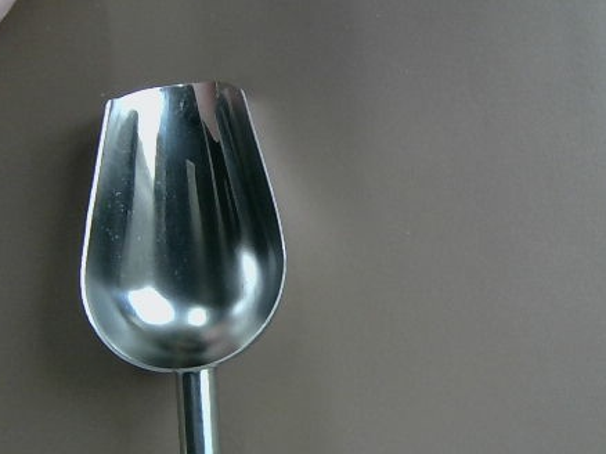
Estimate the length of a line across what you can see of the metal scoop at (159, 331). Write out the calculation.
Real span: about 7.6 cm
Opposite edges: (96, 331), (260, 331)
Apparent span = 260 - 96 = 164 px
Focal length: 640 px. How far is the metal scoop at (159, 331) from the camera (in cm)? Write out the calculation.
Depth = focal length * real span / apparent span = 640 * 7.6 / 164 = 29.7 cm
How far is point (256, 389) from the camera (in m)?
0.336
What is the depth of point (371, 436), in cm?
33.5
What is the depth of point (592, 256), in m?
0.328
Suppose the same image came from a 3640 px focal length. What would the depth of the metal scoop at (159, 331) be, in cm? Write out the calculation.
Depth = focal length * real span / apparent span = 3640 * 7.6 / 164 = 168.7 cm
